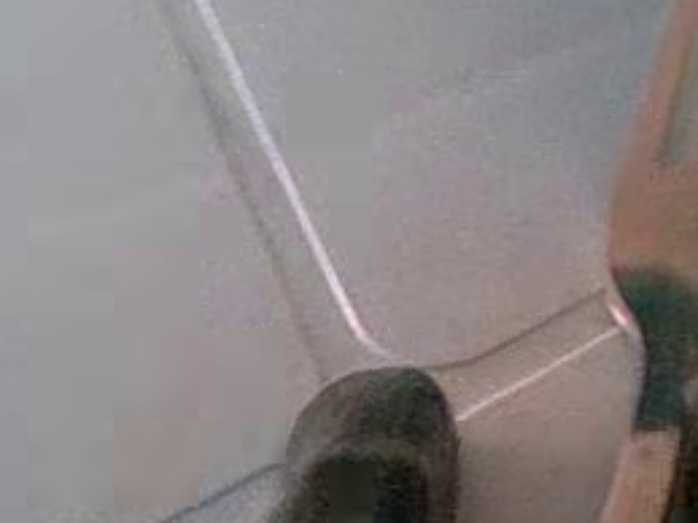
<question>Range to the silver metal fork @ (x=675, y=308)? Tell me briefly.</question>
<answer>The depth of the silver metal fork @ (x=675, y=308) is 11.1 cm.</answer>
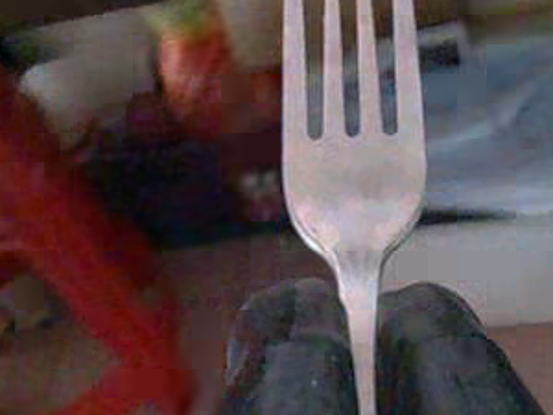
<question>Range to the spot at pixel (x=395, y=382)? Tell me briefly.</question>
<answer>The depth of the spot at pixel (x=395, y=382) is 7.6 cm.</answer>
